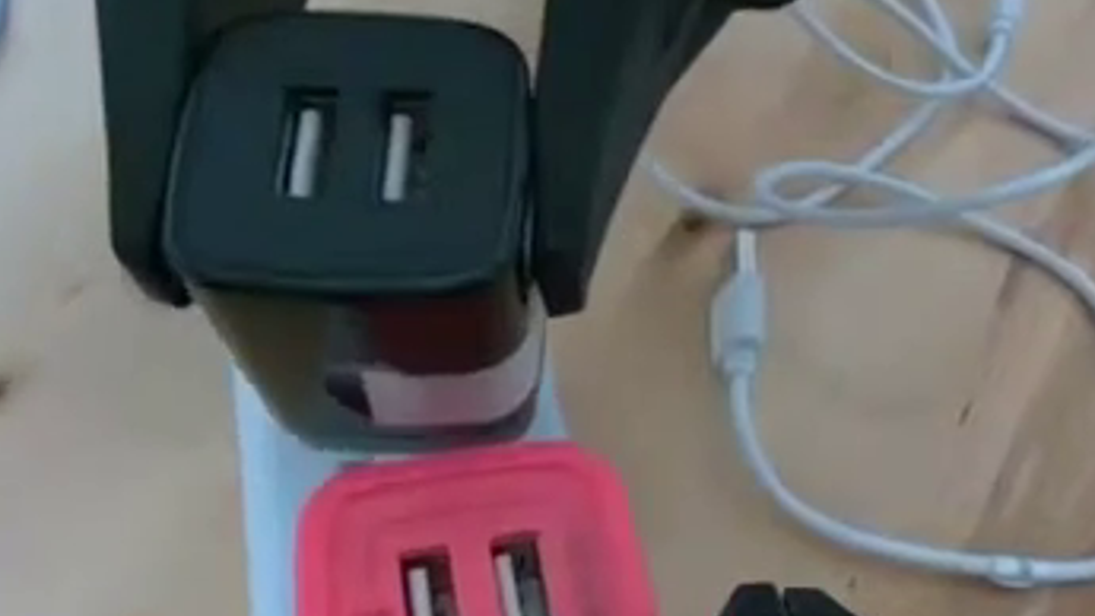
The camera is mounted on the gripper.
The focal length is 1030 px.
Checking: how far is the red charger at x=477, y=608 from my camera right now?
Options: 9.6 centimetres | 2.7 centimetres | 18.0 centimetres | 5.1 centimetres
9.6 centimetres
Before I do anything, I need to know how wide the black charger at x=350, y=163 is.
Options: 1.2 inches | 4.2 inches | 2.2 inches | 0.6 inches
1.2 inches
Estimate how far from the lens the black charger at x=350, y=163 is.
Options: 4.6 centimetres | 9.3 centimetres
9.3 centimetres
